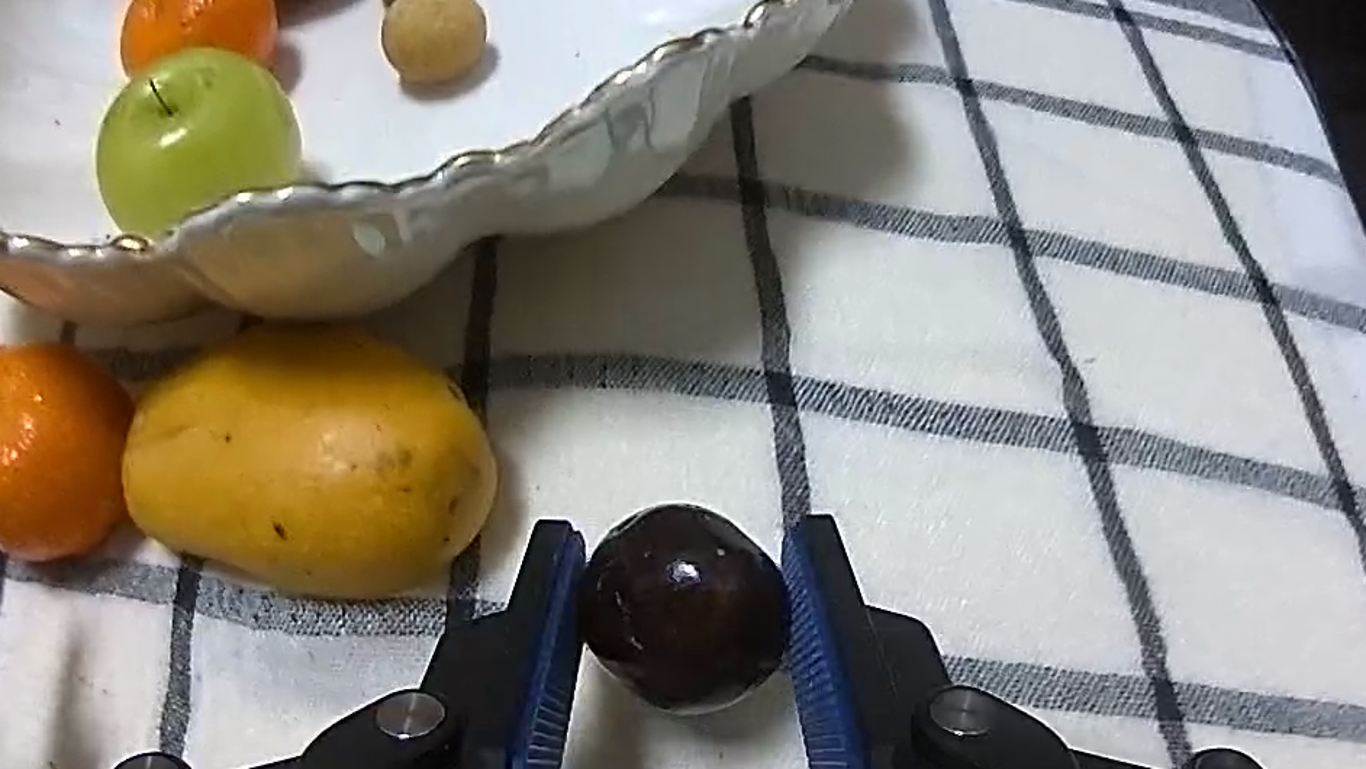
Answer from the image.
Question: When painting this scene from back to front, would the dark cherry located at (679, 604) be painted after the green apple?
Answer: yes

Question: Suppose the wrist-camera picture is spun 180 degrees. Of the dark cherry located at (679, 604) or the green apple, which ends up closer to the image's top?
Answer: the dark cherry

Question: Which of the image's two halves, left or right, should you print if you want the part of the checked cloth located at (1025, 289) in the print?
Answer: right

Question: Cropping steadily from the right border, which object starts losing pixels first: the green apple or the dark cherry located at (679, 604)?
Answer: the dark cherry

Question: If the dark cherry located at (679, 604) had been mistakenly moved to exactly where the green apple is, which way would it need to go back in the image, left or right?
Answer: right

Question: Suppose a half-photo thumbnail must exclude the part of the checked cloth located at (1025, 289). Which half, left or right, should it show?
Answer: left

